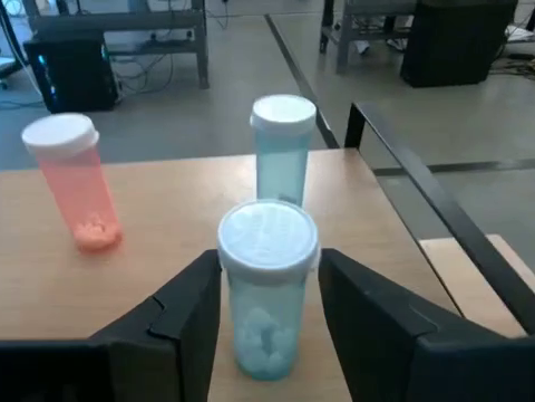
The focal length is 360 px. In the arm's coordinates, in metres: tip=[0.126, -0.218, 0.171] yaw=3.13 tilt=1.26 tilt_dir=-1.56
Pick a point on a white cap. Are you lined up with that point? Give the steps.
White cap: at (59, 135)
Going straight down, the gripper lands at: (275, 342)
Offset right in the image ≈ -0.080 m
Offset up in the image ≈ 0.049 m
Image right, in the arm's axes = (cos(yaw), sin(yaw)) = (cos(3.13), sin(3.13)) = (-1.000, 0.012)
Image up, in the arm's axes = (-sin(yaw), cos(yaw)) = (-0.012, -1.000)
Move = offset right · image right + offset up · image up = -0.080 · (-1.000, 0.012) + 0.049 · (-0.012, -1.000) = (0.079, -0.050) m
New position = tip + move = (0.126, -0.218) + (0.079, -0.050) = (0.205, -0.268) m
Distance to move = √(0.079² + (-0.050)²) = 0.093 m
Lined up (within 0.02 m)? 0.093 ≥ 0.02, so no
